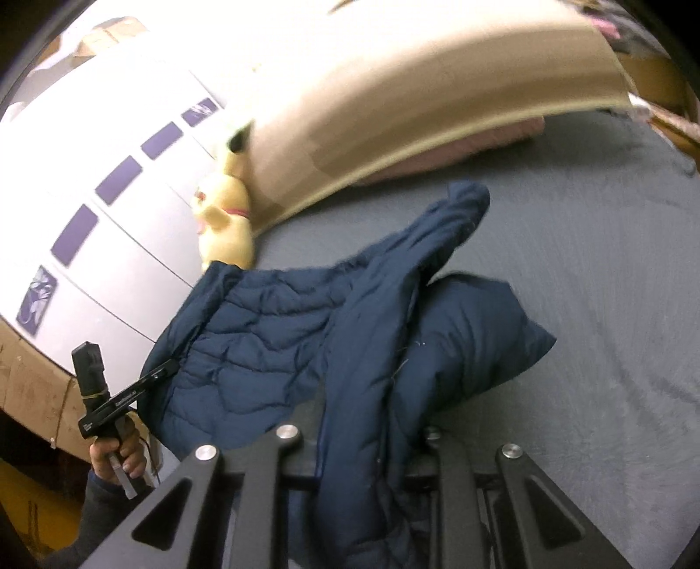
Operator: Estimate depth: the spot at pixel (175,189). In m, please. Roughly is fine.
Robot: Around 1.28 metres
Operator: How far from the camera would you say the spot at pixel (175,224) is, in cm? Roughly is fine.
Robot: Around 130 centimetres
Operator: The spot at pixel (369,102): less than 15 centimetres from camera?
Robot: No
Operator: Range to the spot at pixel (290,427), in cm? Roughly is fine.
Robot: Around 8 centimetres
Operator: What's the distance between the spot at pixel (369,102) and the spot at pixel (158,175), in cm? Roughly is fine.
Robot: Around 148 centimetres
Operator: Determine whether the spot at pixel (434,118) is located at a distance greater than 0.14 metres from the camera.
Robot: Yes
